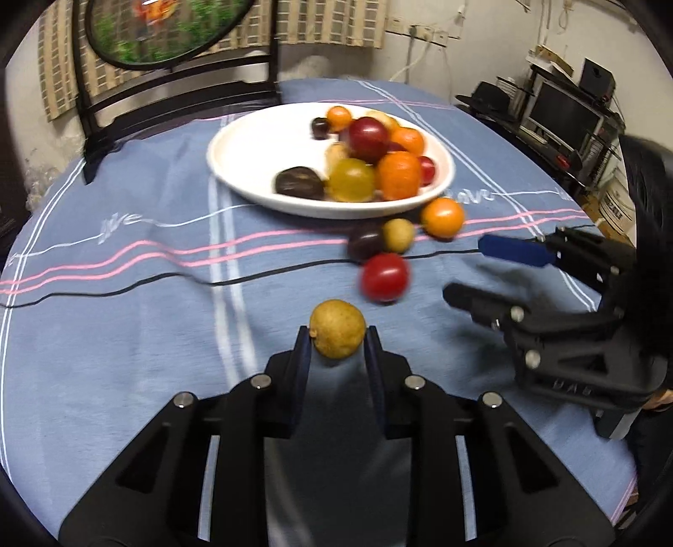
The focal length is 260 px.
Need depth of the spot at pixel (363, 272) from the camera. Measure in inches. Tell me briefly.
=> From the viewpoint of this photo, the spot at pixel (363, 272) is 6.3 in away.
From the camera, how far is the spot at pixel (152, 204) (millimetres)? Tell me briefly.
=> The distance from the camera to the spot at pixel (152, 204) is 206 mm.
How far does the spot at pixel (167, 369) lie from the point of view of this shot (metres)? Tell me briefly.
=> The distance between the lens and the spot at pixel (167, 369) is 0.120 m.
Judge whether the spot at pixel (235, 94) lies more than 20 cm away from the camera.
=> Yes.
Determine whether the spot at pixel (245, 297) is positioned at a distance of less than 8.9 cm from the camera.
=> No.
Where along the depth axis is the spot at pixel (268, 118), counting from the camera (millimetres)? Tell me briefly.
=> Relative to the camera, the spot at pixel (268, 118) sits at a depth of 290 mm.
